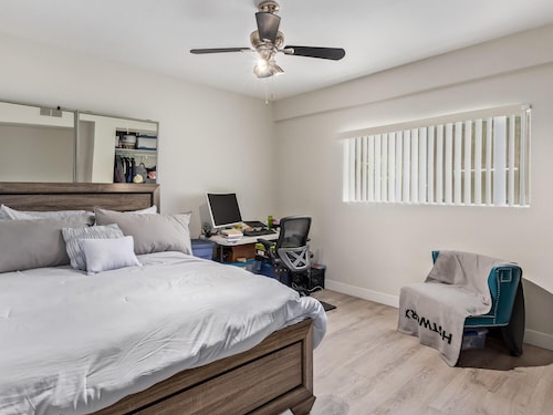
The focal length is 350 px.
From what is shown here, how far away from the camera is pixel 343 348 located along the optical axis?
2.82 metres

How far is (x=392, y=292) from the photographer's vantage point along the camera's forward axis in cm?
387

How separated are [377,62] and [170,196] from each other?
2.59 metres

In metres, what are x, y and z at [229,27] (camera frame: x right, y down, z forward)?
(-0.37, -1.41, 2.66)

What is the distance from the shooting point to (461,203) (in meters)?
3.37

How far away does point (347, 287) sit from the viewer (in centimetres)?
425

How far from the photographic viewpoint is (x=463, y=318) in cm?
258

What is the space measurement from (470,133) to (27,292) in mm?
3619

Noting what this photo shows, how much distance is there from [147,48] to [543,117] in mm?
3365

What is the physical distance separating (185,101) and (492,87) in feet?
10.1

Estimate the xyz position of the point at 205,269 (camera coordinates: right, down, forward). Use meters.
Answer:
(-0.48, 0.41, 2.29)

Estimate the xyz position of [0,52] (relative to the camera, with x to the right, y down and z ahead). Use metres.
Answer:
(-2.27, -1.27, 2.68)

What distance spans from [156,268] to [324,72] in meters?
2.71

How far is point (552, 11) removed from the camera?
259cm

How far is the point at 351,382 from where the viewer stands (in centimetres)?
233

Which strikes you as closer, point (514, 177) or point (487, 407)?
point (487, 407)

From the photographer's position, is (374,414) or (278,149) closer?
(374,414)

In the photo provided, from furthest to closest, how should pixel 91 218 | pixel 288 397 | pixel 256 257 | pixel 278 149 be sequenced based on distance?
pixel 278 149 > pixel 256 257 > pixel 91 218 > pixel 288 397

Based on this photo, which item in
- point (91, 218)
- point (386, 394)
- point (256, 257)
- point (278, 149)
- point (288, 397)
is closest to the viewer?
point (288, 397)

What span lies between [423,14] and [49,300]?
2990mm

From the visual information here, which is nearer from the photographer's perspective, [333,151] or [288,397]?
[288,397]

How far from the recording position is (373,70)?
12.2ft

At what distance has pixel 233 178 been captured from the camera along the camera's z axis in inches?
178
